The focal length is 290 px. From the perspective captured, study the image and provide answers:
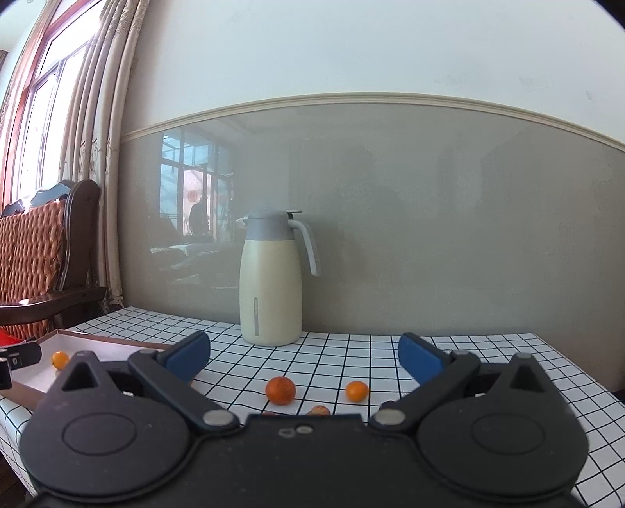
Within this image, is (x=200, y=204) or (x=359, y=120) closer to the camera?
(x=359, y=120)

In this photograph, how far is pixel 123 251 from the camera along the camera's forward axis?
799 millimetres

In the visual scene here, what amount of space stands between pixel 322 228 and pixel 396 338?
29.6 centimetres

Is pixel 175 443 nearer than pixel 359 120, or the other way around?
pixel 175 443

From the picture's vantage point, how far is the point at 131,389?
0.246 feet

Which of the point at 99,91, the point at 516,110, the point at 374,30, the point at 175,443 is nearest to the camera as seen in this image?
the point at 175,443

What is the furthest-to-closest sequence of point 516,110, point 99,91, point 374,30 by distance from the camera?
point 99,91
point 374,30
point 516,110

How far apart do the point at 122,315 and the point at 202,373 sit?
411mm

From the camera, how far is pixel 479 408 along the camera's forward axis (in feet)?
0.176

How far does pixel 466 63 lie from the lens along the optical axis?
1.729 feet

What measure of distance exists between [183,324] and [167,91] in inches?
27.62

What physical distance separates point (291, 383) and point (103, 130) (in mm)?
935

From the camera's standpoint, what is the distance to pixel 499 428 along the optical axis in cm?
4.5

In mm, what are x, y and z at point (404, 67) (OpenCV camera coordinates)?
(245, -490, 568)

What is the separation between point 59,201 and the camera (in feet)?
2.181

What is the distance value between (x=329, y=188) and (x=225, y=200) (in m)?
0.260

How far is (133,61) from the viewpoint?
0.734 metres

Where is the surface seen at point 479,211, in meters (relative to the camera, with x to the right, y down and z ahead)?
(0.395, -0.124, 0.569)

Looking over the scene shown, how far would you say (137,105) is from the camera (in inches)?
29.32

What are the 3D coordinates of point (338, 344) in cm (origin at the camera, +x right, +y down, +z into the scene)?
(6.8, 16.1, 58.1)

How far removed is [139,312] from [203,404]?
811 millimetres

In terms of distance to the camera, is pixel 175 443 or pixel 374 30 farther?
pixel 374 30

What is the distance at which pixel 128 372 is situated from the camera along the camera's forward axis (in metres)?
0.075
